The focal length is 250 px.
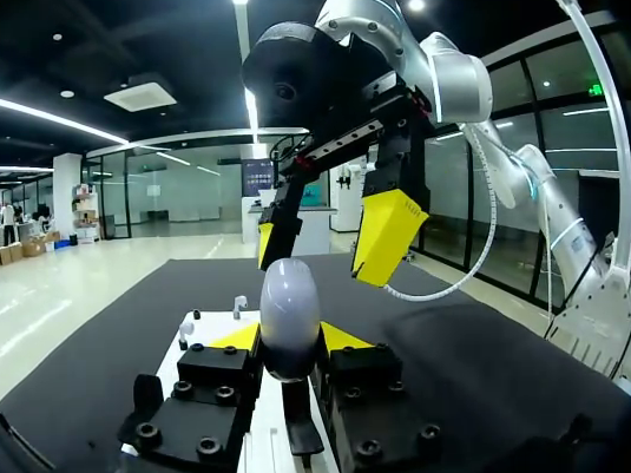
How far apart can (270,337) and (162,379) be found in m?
0.196

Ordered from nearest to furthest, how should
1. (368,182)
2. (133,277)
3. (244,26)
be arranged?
1. (368,182)
2. (244,26)
3. (133,277)

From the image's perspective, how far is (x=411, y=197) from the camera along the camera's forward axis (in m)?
0.095

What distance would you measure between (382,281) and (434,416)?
0.163m

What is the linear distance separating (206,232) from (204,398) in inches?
187.05

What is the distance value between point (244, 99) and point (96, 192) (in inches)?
151.17

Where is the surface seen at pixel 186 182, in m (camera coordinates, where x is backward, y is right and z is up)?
(-4.344, -2.516, 1.068)

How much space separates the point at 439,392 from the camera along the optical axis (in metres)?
0.183

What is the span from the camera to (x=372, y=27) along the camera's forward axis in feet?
0.488

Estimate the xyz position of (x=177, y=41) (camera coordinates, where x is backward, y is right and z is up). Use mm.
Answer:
(-1702, -1407, 2059)

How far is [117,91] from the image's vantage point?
195.0 centimetres

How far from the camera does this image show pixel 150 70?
2.021 metres

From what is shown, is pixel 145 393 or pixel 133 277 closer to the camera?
pixel 145 393

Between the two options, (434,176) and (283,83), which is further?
(434,176)

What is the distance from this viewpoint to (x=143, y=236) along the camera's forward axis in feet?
13.764

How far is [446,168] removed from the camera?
109.45 inches

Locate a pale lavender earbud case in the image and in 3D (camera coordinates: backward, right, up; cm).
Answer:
(290, 316), at (-9.3, -0.9, -3.1)

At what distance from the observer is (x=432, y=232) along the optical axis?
317.8cm
